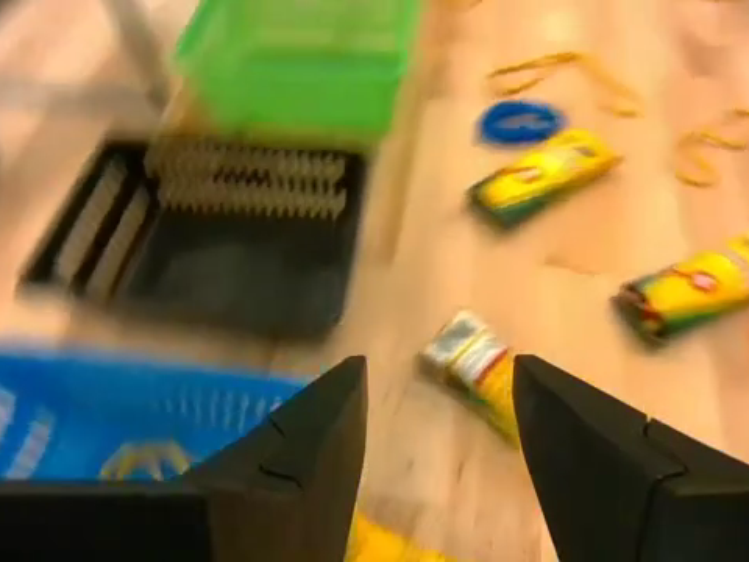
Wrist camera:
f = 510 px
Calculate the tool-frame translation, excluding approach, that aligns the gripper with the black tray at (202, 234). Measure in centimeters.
13 centimeters to the left / 2 centimeters down
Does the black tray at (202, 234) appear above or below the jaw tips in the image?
Above
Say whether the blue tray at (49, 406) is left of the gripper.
Yes
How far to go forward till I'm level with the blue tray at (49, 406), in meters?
Approx. 0.11 meters
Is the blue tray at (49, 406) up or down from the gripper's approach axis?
Down
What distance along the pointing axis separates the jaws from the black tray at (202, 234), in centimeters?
Approx. 21 centimeters
